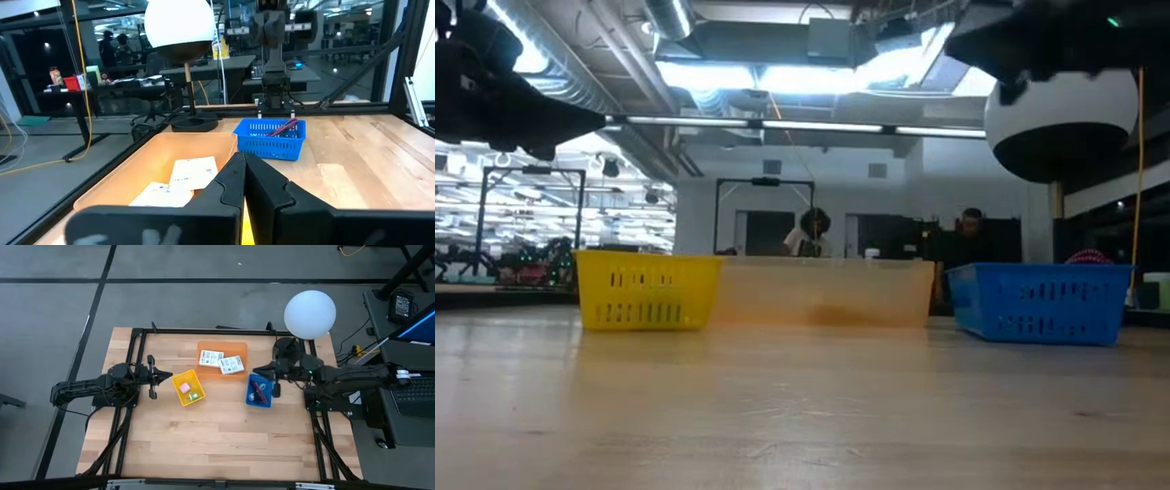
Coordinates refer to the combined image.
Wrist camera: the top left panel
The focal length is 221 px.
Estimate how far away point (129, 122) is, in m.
3.651
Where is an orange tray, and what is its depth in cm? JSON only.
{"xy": [136, 169], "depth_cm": 41.5}
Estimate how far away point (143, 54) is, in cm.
358.0
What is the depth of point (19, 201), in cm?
188.8
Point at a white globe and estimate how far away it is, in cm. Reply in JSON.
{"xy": [178, 25], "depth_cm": 56.9}
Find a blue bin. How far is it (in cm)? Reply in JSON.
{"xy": [270, 138], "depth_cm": 45.7}
